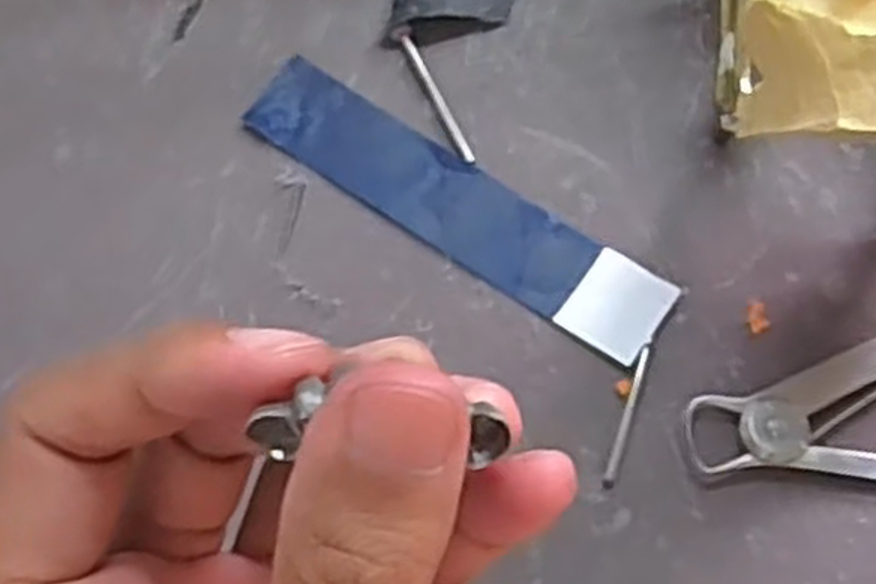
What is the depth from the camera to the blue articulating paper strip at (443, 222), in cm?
24.2
